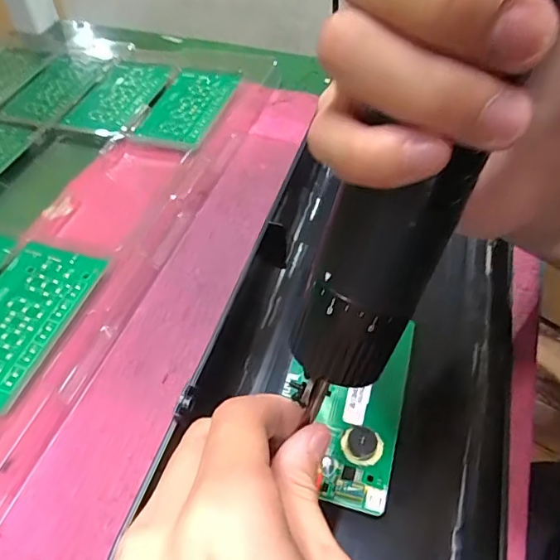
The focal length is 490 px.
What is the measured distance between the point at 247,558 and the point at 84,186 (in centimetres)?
32.7

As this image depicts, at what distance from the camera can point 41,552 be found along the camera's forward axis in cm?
22.0

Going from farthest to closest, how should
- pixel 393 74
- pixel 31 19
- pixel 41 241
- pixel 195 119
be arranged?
pixel 31 19, pixel 195 119, pixel 41 241, pixel 393 74

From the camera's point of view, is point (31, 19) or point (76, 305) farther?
point (31, 19)

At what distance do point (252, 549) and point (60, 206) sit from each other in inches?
12.51

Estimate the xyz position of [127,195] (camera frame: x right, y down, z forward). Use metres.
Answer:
(-0.114, -0.062, 0.368)

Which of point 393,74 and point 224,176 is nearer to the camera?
point 393,74

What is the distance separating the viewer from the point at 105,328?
29.2 centimetres

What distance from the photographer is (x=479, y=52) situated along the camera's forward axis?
10.2cm

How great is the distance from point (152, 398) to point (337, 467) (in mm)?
105

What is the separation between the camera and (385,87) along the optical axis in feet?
0.37

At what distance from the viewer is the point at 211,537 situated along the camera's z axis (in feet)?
0.38

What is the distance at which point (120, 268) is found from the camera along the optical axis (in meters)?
0.32

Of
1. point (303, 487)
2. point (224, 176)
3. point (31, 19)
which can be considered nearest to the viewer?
point (303, 487)

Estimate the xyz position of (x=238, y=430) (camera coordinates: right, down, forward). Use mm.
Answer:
(-13, 45, 148)

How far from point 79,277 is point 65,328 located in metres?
0.04

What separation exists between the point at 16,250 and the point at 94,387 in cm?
12.0

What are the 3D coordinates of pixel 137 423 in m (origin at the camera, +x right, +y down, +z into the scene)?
(-0.074, 0.075, 0.257)

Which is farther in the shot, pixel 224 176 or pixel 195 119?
pixel 195 119

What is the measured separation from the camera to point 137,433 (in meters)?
0.25

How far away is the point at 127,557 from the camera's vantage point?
4.90 inches

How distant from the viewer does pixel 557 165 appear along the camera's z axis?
0.459 ft

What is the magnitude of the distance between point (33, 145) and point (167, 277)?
19.5cm
